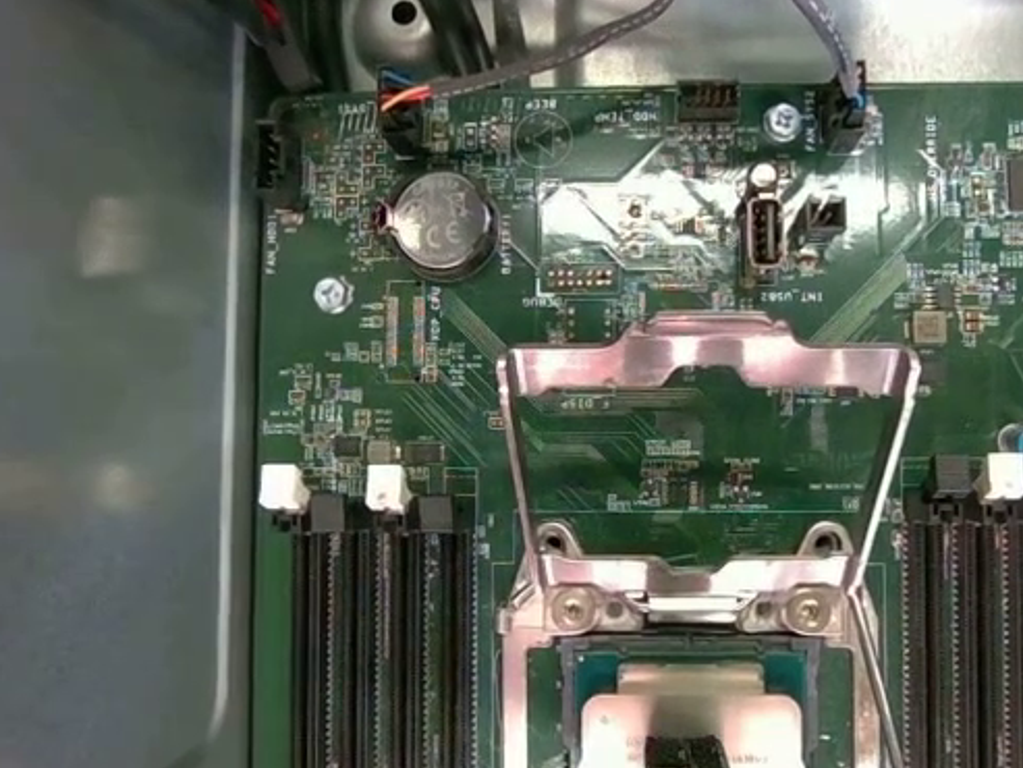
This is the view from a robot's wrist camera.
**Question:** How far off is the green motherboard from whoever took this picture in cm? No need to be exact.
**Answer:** 17 cm

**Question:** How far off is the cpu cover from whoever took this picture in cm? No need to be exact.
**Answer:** 12 cm

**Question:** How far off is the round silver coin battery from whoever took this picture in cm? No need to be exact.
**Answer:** 17 cm

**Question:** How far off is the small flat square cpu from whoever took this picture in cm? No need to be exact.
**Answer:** 16 cm

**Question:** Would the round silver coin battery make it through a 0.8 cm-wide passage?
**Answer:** No

